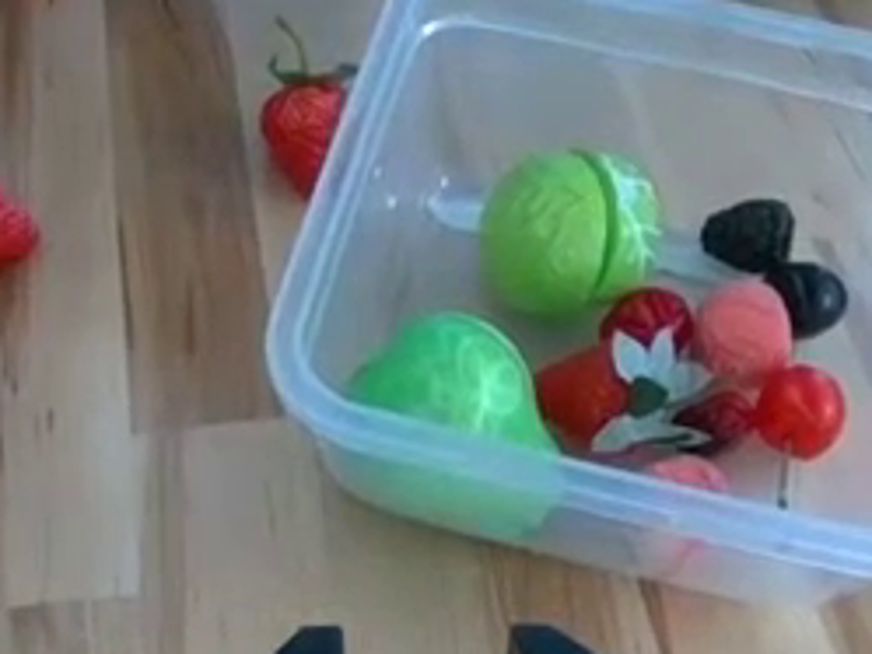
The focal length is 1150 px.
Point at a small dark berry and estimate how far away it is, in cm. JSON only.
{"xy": [744, 232], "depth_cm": 33.6}
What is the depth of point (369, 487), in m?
0.289
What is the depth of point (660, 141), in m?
0.381
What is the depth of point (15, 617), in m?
0.286
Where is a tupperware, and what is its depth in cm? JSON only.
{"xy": [534, 57], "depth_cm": 37.5}
